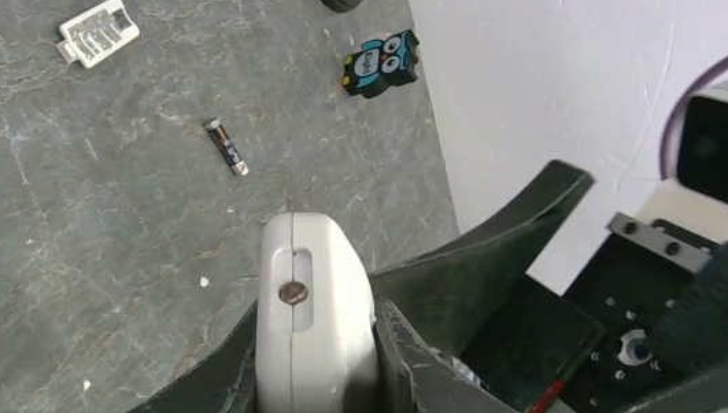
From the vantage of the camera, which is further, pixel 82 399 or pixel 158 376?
pixel 158 376

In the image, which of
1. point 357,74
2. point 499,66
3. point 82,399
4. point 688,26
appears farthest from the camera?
point 499,66

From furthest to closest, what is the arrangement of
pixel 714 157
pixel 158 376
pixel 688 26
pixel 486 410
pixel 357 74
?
1. pixel 688 26
2. pixel 357 74
3. pixel 158 376
4. pixel 714 157
5. pixel 486 410

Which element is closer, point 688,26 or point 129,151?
point 129,151

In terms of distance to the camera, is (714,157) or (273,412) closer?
(273,412)

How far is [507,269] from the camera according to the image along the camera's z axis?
253 mm

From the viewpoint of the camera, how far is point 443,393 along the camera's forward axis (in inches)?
3.49

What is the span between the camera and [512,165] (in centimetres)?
79.1

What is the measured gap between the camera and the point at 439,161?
2.458 ft

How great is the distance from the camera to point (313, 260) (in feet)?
0.35

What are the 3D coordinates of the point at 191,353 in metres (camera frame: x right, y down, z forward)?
(-0.101, 0.085, 0.335)

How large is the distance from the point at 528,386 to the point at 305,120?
312 millimetres

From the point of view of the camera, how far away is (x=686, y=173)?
0.25 metres

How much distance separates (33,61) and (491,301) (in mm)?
244

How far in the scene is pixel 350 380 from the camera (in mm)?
97

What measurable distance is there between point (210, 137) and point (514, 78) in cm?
50.0

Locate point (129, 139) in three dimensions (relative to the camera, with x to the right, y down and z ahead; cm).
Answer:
(-13.1, -3.7, 32.5)

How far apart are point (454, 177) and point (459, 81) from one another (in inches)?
5.02

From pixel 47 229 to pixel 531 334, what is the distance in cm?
22.5

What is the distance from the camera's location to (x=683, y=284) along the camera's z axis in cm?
23.7

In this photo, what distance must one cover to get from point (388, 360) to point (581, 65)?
0.71m

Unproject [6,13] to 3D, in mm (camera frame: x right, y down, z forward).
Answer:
(-170, -92, 274)

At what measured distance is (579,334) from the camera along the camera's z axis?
0.24m
